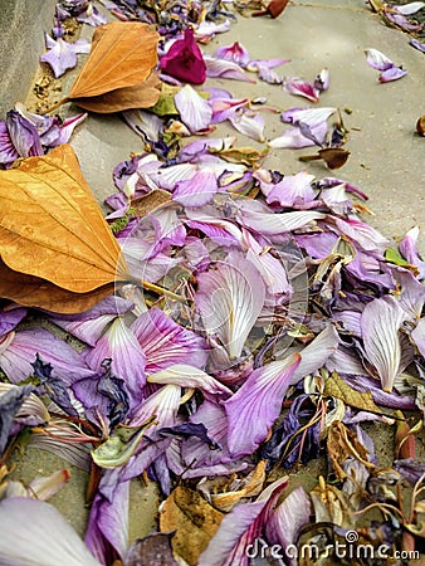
The distance from the camera to the large orange leaf at pixel (118, 69) is 21.7 inches.
Of the pair the green leaf fragment at pixel (121, 445) and the purple petal at pixel (230, 302), the one farther out is the purple petal.
Measured from the camera, the curved petal at pixel (258, 404) is 15.8 inches away.
Comparing how far the white petal at pixel (193, 108) and the spot at pixel (230, 460) are from the camera, the farther is the white petal at pixel (193, 108).
Looking through the camera, the spot at pixel (221, 322) is about 16.8 inches away.
Given the spot at pixel (416, 110) and the spot at pixel (214, 347), the farther one from the lens is the spot at pixel (416, 110).
